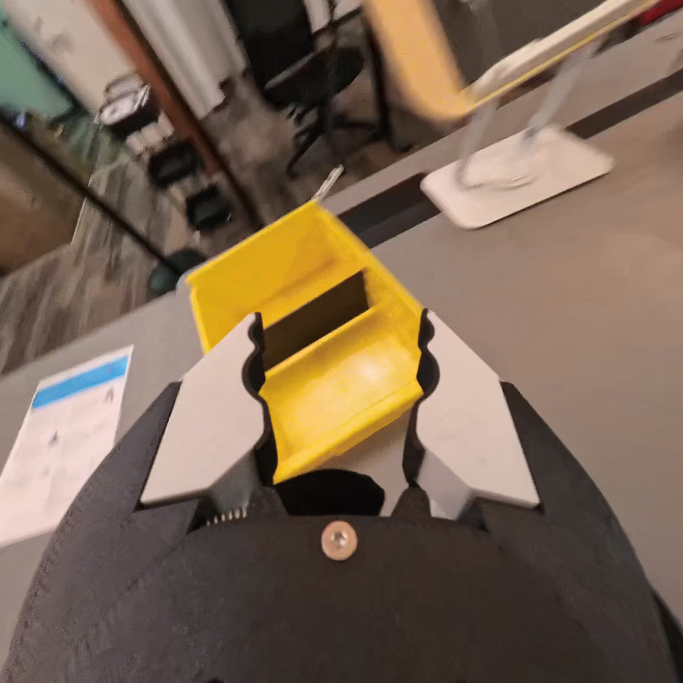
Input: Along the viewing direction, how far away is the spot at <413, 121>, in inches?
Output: about 75.2 inches
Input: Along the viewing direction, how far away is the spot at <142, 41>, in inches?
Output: about 48.1 inches
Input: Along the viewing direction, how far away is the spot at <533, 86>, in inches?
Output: about 67.6 inches
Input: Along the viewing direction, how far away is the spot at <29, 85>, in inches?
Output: about 139.2 inches
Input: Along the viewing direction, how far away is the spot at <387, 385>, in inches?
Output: about 13.5 inches
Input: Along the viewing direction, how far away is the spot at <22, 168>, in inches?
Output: about 93.2 inches
